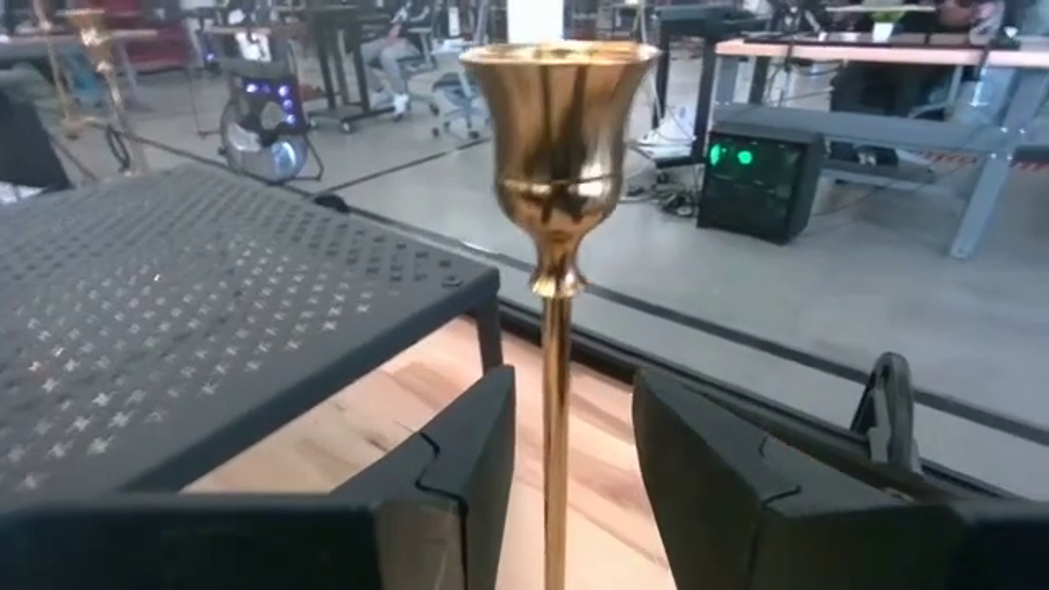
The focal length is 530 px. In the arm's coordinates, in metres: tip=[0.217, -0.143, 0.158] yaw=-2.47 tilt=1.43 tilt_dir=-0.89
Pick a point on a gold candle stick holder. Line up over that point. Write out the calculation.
Gold candle stick holder: pixel (559, 87)
Where the gripper would land: (576, 388)
Gap right in the image ~ -0.004 m
Gap up in the image ~ -0.003 m
Image right, in the arm's axes = (cos(yaw), sin(yaw)) = (cos(-2.47), sin(-2.47)) = (-0.783, -0.622)
Image up, in the arm's axes = (-sin(yaw), cos(yaw)) = (0.622, -0.783)
Move = gap right * image right + gap up * image up = -0.004 * (-0.783, -0.622) + (-0.003) * (0.622, -0.783) = (0.001, 0.005) m
Target = tip + move = (0.217, -0.143) + (0.001, 0.005) = (0.218, -0.138) m
Distance to move = sqrt(0.001**2 + 0.005**2) = 0.005 m
Lined up already (within 0.02 m)? 0.005 < 0.02, so yes
